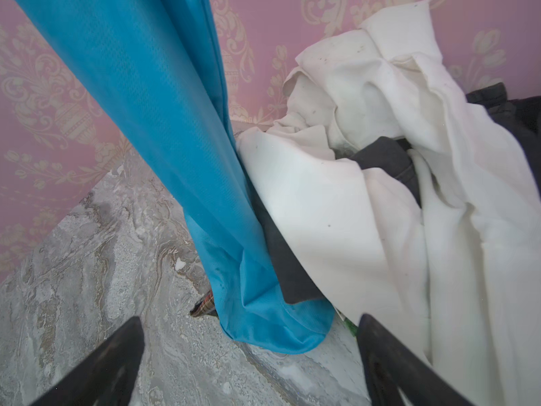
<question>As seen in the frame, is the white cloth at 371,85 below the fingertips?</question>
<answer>no</answer>
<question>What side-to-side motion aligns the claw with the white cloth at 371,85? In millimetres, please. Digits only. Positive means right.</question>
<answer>127</answer>
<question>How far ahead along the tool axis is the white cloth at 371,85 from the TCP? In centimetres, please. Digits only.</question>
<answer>18.8</answer>
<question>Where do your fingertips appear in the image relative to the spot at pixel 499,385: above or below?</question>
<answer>above</answer>
